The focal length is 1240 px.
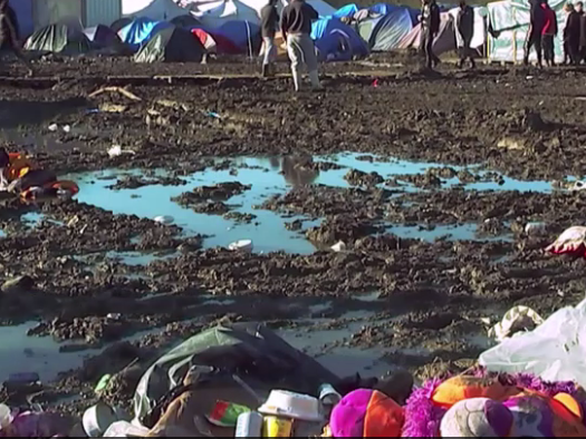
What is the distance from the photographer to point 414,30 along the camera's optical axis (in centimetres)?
3459

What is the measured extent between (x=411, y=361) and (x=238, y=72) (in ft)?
67.6

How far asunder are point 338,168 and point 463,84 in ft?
37.2

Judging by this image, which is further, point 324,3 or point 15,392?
point 324,3

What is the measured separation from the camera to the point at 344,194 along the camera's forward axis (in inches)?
352

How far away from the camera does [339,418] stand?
320cm

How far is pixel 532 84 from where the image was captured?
69.2 feet

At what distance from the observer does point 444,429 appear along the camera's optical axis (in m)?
2.92

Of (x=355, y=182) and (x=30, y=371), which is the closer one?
(x=30, y=371)

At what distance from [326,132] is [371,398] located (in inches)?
400

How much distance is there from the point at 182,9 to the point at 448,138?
2882cm

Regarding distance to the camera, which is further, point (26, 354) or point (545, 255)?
point (545, 255)

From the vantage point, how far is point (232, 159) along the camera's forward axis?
11246 mm

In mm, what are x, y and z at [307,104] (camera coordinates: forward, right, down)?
(16259, 192, -1503)

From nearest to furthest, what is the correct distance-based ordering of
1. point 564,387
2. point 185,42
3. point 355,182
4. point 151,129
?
point 564,387
point 355,182
point 151,129
point 185,42

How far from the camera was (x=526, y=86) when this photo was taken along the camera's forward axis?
67.2 feet

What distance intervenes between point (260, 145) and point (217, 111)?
3.72 metres

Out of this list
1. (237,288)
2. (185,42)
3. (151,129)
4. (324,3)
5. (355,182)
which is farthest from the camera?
(324,3)

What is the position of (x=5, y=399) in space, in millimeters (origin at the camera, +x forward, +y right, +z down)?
(4560, -1018, 641)

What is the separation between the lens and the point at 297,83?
1833 cm

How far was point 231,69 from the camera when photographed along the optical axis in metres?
27.0

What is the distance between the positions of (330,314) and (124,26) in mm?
32414

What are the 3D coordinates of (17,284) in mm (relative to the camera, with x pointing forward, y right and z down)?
(6103, -1305, 311)
